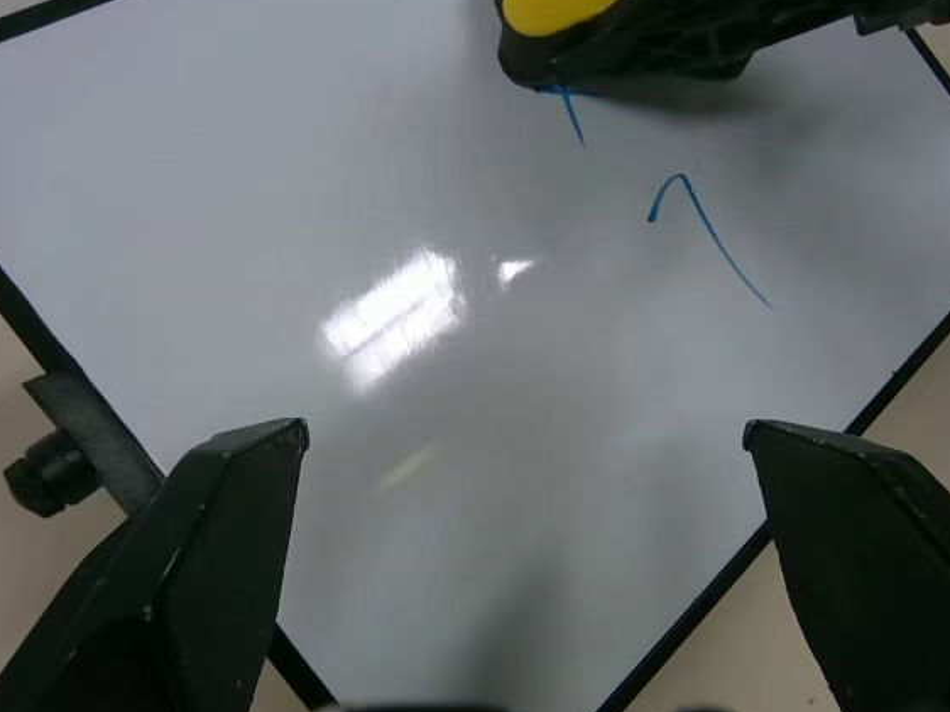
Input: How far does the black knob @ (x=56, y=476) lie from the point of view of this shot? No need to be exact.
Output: 11 cm
